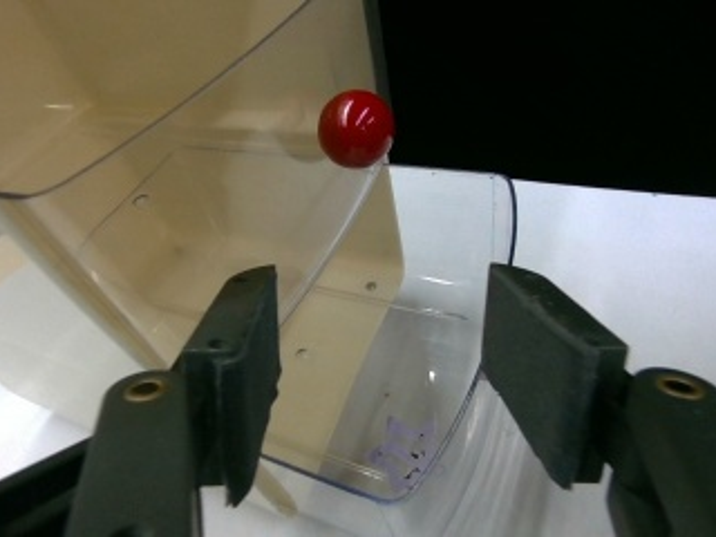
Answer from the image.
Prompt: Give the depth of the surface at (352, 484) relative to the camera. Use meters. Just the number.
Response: 0.199

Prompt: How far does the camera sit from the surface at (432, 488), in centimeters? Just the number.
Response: 19.3

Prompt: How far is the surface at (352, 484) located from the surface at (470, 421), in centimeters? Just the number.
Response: 5.6

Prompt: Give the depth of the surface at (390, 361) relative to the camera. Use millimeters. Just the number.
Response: 227

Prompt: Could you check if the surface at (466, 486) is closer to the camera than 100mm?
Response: no

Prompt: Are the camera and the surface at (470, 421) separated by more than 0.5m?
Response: no

